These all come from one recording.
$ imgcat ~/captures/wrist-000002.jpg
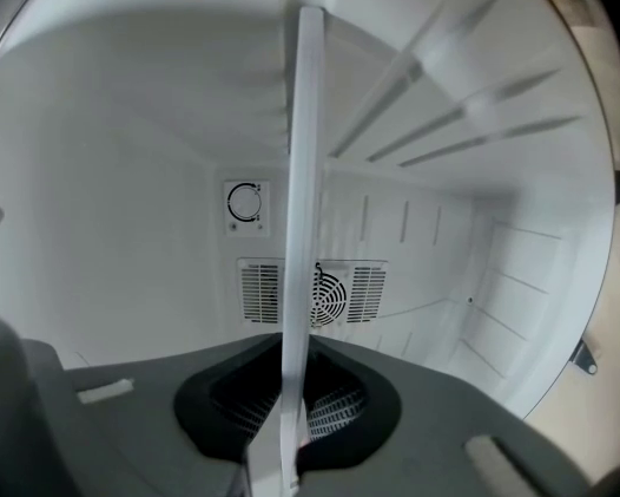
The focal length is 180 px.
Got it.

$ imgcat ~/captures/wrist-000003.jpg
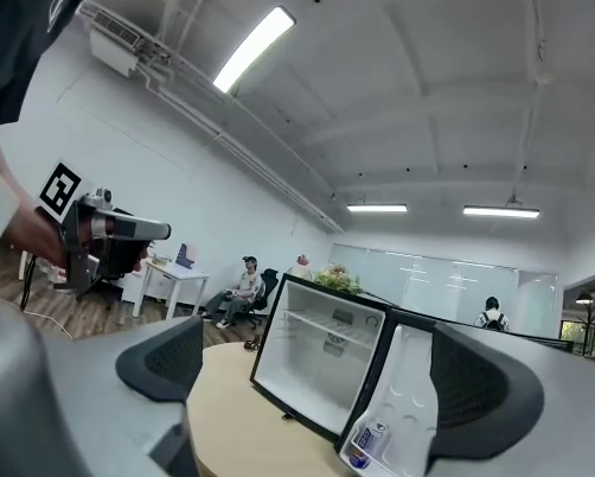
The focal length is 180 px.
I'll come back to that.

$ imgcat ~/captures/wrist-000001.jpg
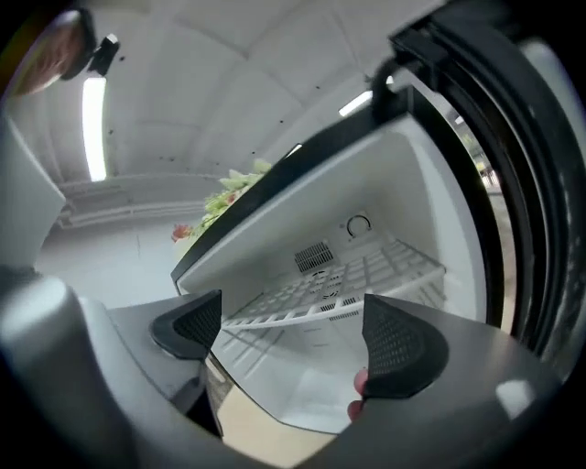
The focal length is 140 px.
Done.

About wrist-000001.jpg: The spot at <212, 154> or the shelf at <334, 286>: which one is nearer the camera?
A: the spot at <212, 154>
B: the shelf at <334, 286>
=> B
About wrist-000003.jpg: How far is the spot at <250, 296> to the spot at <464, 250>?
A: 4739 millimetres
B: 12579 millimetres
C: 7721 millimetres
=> A
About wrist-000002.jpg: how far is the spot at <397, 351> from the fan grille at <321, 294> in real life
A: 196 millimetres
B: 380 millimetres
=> A
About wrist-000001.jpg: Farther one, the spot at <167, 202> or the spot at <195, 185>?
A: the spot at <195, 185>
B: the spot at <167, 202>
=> A
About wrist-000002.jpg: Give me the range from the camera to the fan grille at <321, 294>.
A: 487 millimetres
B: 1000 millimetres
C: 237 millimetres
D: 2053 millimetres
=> C
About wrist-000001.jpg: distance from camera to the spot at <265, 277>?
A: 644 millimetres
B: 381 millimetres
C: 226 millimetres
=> B
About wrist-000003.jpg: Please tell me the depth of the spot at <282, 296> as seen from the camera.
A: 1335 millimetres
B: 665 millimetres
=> B
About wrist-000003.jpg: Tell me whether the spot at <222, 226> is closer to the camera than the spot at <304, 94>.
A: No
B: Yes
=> A
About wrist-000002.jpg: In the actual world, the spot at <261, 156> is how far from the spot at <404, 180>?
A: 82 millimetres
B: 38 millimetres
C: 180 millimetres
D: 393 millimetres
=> C
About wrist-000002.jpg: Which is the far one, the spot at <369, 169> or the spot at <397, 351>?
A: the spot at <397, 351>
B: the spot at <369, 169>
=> A
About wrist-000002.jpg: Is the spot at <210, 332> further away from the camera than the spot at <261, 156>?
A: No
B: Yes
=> B
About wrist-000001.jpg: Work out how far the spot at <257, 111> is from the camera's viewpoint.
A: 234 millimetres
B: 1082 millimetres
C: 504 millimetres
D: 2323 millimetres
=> D
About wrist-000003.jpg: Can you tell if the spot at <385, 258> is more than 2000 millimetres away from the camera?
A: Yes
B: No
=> A
